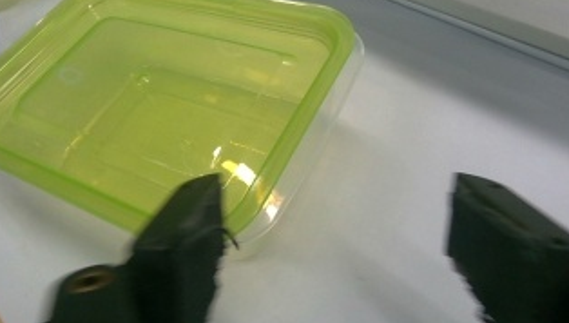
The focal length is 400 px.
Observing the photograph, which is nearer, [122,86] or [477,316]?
[477,316]

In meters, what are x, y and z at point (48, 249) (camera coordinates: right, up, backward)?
(-0.109, -0.041, -0.185)

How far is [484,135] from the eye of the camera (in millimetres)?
170

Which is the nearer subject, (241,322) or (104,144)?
(241,322)

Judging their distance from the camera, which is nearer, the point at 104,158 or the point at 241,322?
the point at 241,322

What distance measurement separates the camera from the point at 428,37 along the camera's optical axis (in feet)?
0.685

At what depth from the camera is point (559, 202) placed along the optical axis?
0.148m

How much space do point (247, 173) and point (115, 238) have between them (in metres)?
0.067

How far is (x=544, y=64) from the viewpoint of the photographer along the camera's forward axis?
18.3cm

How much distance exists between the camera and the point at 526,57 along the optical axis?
188mm

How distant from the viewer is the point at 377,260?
15.1 cm

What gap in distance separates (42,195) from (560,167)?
24.1 cm

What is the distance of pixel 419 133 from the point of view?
17.8cm

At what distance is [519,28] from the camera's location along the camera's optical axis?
18.2 centimetres

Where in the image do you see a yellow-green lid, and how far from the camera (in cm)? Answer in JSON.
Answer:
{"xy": [156, 106], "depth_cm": 20.9}

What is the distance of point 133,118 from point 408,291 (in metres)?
0.156

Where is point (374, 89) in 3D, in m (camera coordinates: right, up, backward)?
(0.045, 0.036, -0.197)

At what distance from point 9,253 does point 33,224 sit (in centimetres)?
1.6
